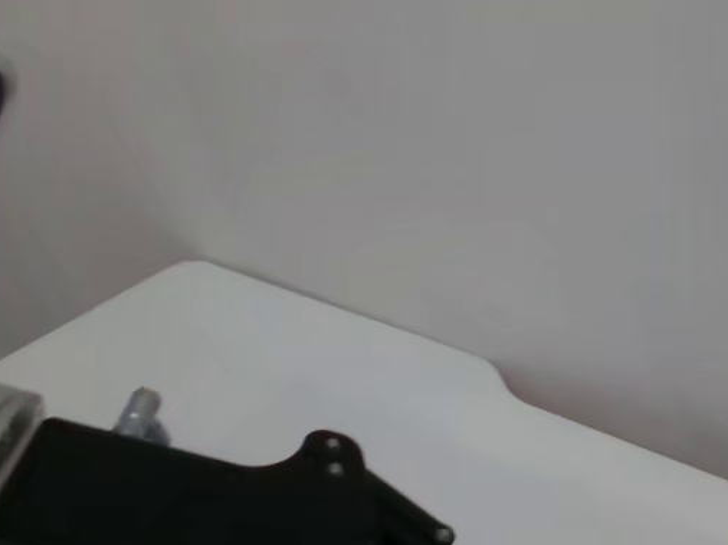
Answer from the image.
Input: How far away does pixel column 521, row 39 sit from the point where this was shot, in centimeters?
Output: Relative to the camera, pixel column 521, row 39 sits at a depth of 41.5 centimeters.
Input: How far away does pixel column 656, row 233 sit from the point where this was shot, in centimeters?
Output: Relative to the camera, pixel column 656, row 233 sits at a depth of 41.2 centimeters.
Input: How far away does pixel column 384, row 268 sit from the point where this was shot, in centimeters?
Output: Relative to the camera, pixel column 384, row 268 sits at a depth of 59.6 centimeters.
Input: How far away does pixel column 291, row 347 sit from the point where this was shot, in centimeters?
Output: Relative to the camera, pixel column 291, row 347 sits at a depth of 64.0 centimeters.
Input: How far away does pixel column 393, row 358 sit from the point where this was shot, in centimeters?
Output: Relative to the camera, pixel column 393, row 358 sits at a depth of 59.1 centimeters.
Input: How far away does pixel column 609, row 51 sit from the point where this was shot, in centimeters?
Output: Relative to the camera, pixel column 609, row 51 sits at a depth of 38.1 centimeters.
